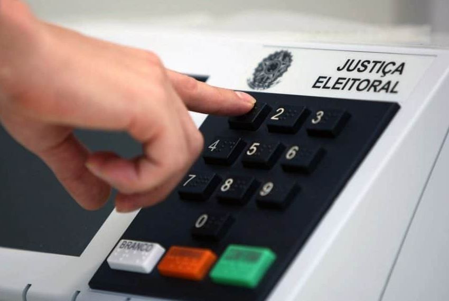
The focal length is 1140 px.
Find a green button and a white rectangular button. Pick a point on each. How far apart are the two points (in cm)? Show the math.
Green button: pixel (242, 265), depth ~ 44.1 cm
White rectangular button: pixel (135, 256), depth ~ 47.1 cm
Difference in the image plane ~ 4.4 cm
Depth difference = 47.1 - 44.1 = 3.0 cm
Distance = sqrt(difference in the image plane**2 + depth difference**2) = sqrt(4.4**2 + 3.0**2) = 5.3 cm
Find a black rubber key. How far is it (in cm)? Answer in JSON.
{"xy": [198, 186], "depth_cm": 48.3}
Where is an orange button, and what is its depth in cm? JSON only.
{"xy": [186, 262], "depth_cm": 45.5}
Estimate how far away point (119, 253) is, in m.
0.477
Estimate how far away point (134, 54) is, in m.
0.437
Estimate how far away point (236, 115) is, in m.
0.504
